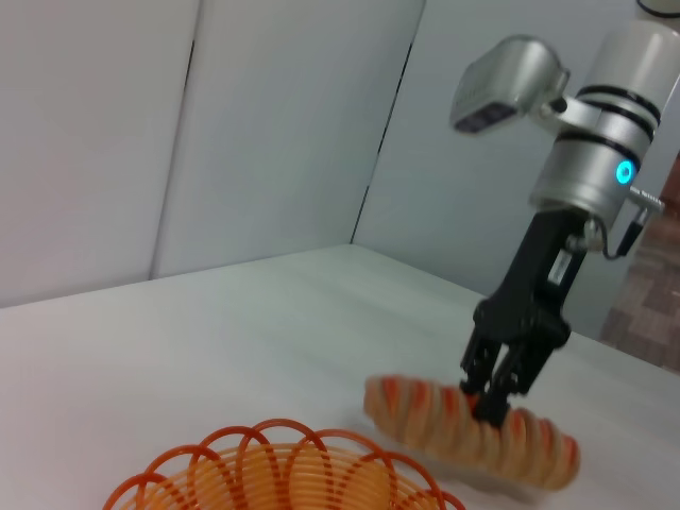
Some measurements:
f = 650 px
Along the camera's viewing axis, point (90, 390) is 395 millimeters out.
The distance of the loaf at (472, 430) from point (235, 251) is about 366 millimeters.
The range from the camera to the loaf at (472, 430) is 380 millimeters.
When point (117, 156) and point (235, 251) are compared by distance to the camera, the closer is point (117, 156).
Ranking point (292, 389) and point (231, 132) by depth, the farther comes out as point (231, 132).
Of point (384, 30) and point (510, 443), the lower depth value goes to point (510, 443).
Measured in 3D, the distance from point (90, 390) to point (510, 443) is 252 millimeters.
